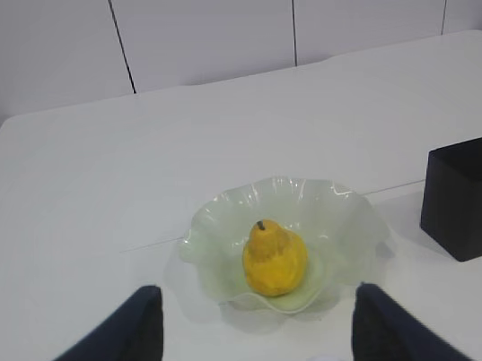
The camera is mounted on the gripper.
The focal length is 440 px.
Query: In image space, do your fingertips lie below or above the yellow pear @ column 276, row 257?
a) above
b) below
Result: b) below
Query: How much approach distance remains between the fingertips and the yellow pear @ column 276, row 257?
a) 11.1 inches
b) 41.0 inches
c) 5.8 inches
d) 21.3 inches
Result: a) 11.1 inches
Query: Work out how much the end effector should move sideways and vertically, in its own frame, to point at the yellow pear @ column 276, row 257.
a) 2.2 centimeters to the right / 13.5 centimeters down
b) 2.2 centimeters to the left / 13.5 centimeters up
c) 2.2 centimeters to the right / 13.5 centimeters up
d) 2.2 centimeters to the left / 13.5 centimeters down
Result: a) 2.2 centimeters to the right / 13.5 centimeters down
